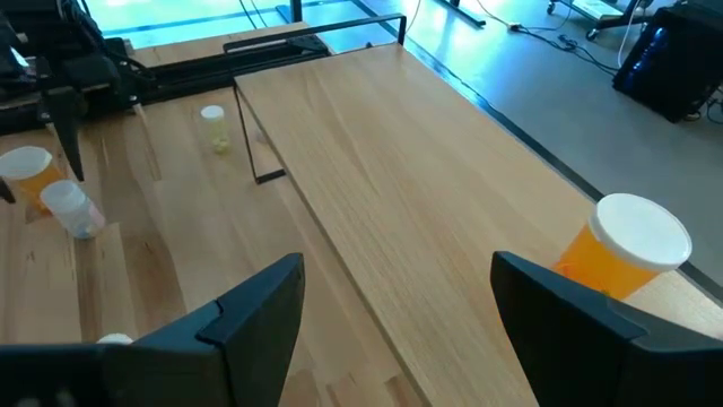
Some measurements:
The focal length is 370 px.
Of the statements the yellowish bottle at (211,112) is nearer or the white cap at (636,227) is nearer, regarding closeness to the lens, which one holds? Answer: The white cap is nearer.
If the photo is cropped starting at the upper edge, would the yellowish bottle at (211,112) be removed before the white cap at (636,227)? Answer: Yes.
Adding atmospheric haze in post, where far objects fade toward gray, which of the yellowish bottle at (211,112) or the white cap at (636,227) would keep more of its original color? Answer: The white cap.
Moving the yellowish bottle at (211,112) only sideways to close the gap with the white cap at (636,227), does it go right or left? Answer: Right.
Picture this frame reflected across its horizontal center line. On which side of the yellowish bottle at (211,112), right or left, does the white cap at (636,227) land? Answer: Right.
